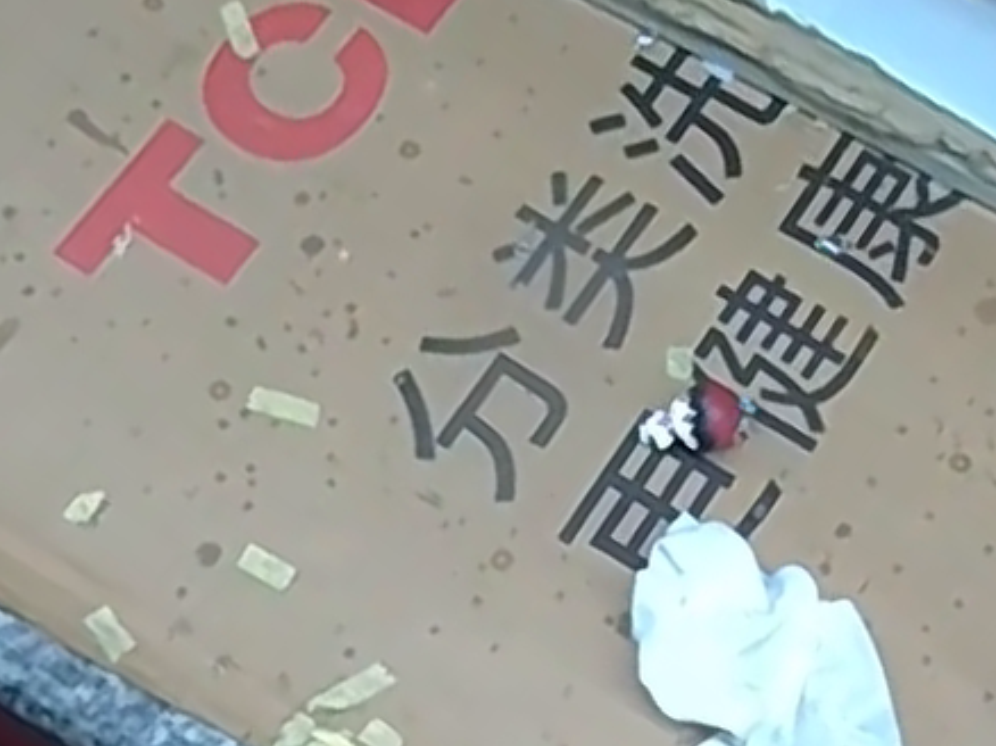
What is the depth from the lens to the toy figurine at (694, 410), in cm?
39.8
